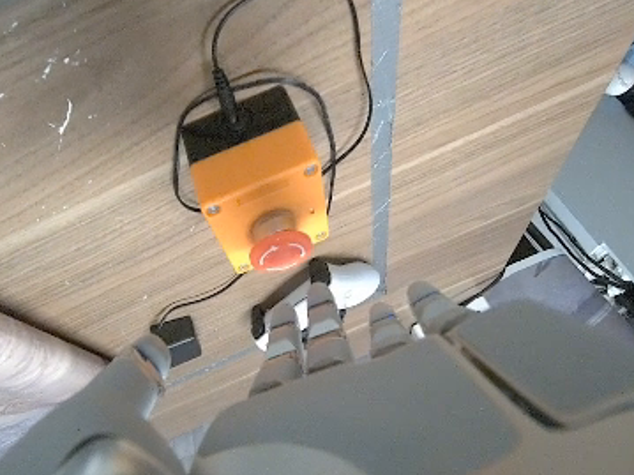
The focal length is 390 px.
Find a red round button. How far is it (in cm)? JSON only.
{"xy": [281, 255], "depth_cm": 23.1}
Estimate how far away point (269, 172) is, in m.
0.215
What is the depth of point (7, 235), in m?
0.268
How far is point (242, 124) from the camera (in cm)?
23.5
